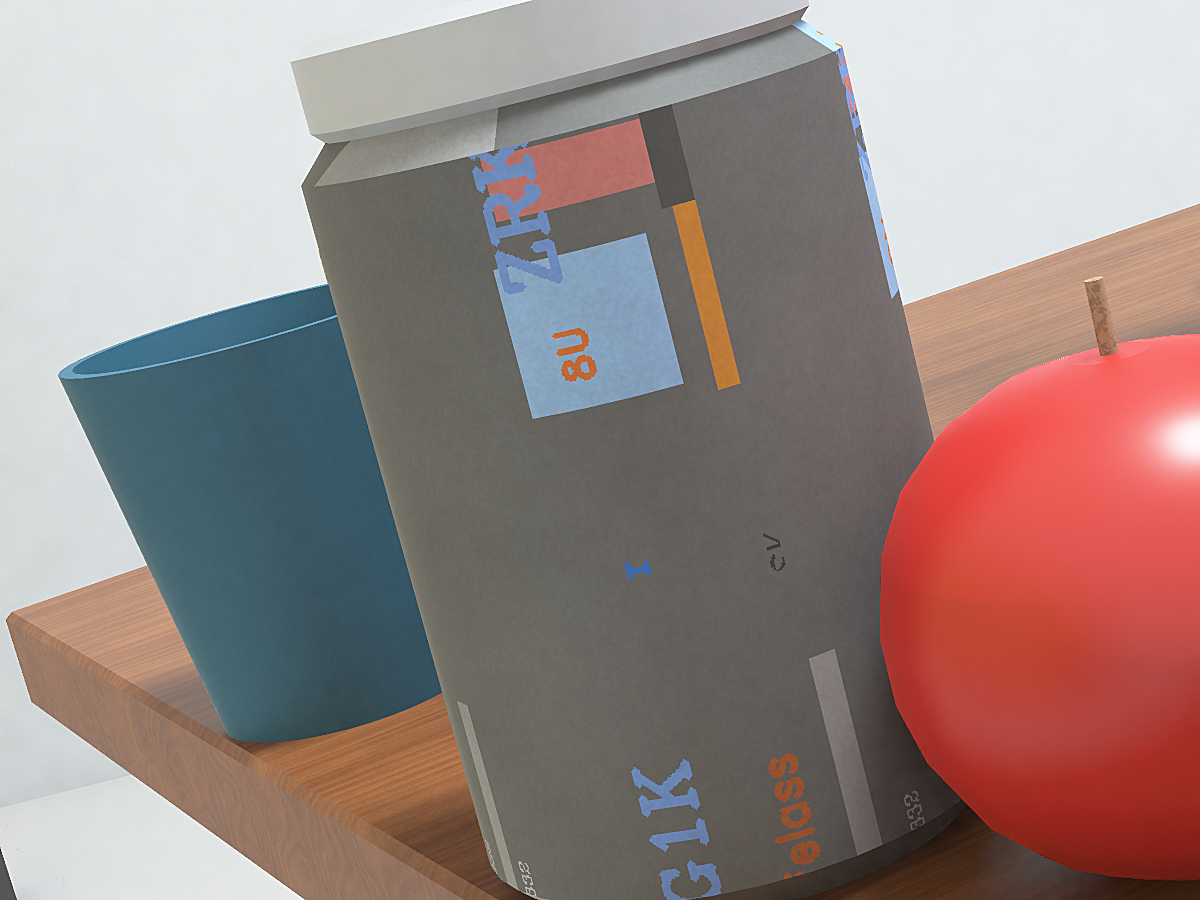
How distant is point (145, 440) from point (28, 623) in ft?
0.73

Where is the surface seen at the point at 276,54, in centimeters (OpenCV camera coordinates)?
(-35.9, -43.9, 267.9)

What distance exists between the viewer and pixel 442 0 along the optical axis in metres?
2.67

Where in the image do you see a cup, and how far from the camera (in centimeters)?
(262, 514), 48.2 centimeters

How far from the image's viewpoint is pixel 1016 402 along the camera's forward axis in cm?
31.5

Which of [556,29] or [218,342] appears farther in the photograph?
[218,342]

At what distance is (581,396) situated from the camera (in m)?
0.33

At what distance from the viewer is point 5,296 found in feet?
8.94

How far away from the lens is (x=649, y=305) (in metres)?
0.33

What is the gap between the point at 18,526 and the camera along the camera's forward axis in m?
2.77

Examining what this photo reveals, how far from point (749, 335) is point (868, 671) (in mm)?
52

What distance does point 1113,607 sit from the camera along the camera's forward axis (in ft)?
0.96

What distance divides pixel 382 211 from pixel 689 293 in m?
0.04

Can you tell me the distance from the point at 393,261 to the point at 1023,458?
0.306ft

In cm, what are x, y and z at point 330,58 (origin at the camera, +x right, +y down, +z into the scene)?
(-3.8, -5.5, 34.0)

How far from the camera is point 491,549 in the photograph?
13.55 inches

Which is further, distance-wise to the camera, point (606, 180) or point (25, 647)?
point (25, 647)

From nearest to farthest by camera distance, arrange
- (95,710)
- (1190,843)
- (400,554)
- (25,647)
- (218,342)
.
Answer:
1. (1190,843)
2. (400,554)
3. (218,342)
4. (95,710)
5. (25,647)
